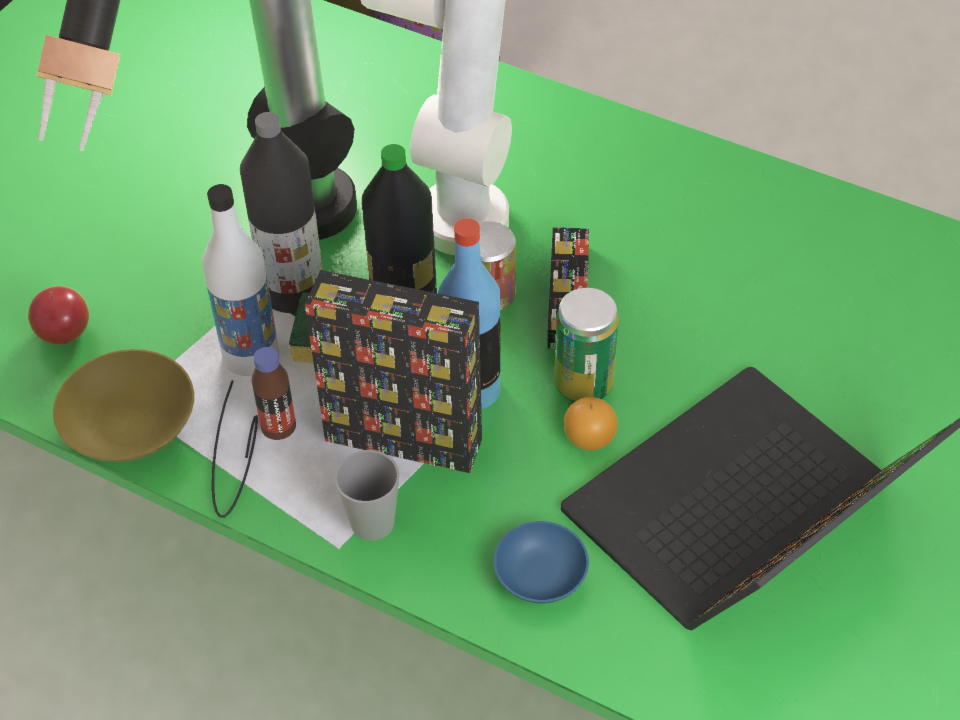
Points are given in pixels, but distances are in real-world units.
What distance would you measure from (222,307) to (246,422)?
0.157m

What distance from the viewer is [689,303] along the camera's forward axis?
2226 millimetres

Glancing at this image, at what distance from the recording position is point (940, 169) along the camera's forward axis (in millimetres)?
3516

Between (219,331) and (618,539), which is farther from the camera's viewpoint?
(219,331)

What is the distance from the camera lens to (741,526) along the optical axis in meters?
1.980

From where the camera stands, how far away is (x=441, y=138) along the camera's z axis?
2160mm

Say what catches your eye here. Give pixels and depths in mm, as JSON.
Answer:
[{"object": "box", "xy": [397, 369], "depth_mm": 1924}]

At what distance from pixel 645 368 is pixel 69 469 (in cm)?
134.0

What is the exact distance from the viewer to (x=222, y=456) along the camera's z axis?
2.071 meters

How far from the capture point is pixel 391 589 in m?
1.945

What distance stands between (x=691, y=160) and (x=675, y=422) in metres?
0.497

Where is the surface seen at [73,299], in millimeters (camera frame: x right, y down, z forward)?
(-537, -80, 2159)

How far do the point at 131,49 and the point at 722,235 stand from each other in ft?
3.238

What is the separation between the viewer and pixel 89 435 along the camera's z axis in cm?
208.5

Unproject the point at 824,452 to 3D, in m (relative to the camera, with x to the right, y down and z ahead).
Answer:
(0.432, 0.116, 2.049)

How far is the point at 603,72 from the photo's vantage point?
3.733 metres

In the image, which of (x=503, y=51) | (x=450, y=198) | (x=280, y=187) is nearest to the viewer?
(x=280, y=187)

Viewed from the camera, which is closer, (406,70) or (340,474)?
(340,474)
